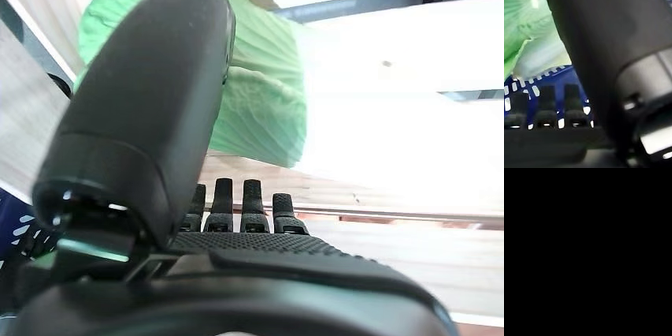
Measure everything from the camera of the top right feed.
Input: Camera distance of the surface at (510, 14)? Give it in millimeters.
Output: Somewhere near 240 mm.
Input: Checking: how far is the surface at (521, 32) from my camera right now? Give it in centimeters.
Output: I'd say 25.3 cm.
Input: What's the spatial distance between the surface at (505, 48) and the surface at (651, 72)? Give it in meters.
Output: That's roughly 0.225 m.
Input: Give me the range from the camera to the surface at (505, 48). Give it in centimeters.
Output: 24.5 cm, roughly.
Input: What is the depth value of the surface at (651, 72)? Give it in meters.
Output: It's 0.057 m away.
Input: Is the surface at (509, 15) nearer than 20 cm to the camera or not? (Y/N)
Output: N
